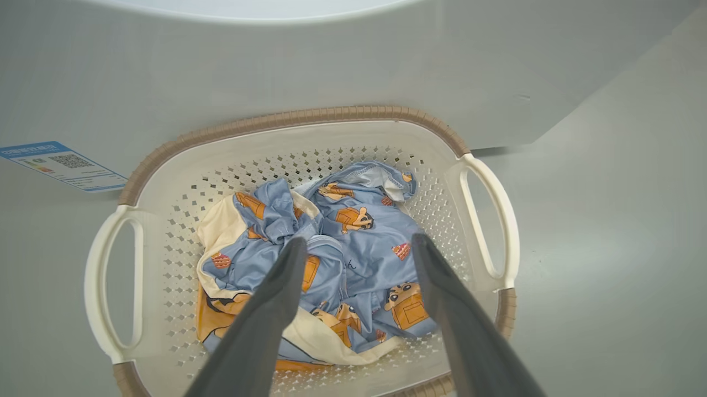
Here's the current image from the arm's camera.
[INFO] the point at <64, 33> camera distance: 138 mm
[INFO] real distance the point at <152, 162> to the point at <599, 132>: 598 mm
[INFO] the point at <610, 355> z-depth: 313 mm
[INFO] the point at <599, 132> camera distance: 429 mm
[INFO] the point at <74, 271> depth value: 318 mm
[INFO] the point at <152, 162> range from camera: 217 mm
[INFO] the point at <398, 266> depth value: 268 mm
